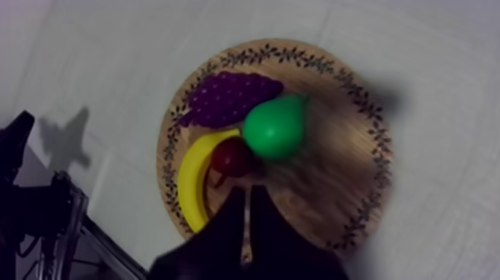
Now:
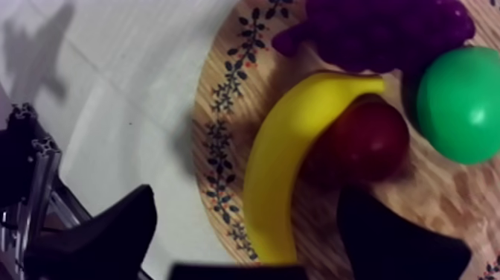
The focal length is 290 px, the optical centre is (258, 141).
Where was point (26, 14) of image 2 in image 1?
[56, 114]
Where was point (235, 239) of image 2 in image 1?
[183, 226]
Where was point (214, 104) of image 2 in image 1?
[165, 156]
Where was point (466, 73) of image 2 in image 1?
[257, 113]
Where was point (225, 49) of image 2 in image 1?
[167, 128]
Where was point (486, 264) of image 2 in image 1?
[342, 225]
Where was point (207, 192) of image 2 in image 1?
[167, 202]
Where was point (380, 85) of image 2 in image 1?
[236, 132]
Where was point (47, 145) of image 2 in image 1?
[79, 194]
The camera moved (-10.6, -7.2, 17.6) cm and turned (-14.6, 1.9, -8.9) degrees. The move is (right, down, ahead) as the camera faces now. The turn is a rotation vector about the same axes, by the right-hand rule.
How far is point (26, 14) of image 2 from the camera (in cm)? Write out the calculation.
In image 1: (56, 114)
Lens distortion: too large to triangulate
Depth ≈ 25.9 cm
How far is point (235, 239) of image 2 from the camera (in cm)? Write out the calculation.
In image 1: (183, 226)
Lens distortion: too large to triangulate
Depth ≈ 20.9 cm
